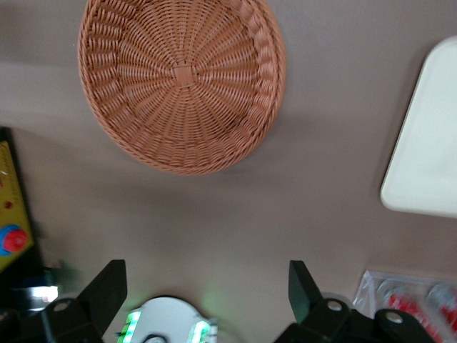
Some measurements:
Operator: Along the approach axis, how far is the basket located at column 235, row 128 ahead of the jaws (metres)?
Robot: 0.298 m
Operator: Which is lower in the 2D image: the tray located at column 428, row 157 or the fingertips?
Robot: the fingertips
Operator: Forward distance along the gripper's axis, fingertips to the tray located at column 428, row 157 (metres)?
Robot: 0.291 m
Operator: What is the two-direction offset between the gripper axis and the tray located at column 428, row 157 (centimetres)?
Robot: 33.6 cm right, then 3.3 cm up
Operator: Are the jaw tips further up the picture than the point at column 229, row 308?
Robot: yes
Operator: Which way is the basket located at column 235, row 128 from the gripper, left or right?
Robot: right
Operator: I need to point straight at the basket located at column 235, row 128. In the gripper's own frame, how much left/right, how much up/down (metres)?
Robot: 0.023 m right, then 0.078 m up
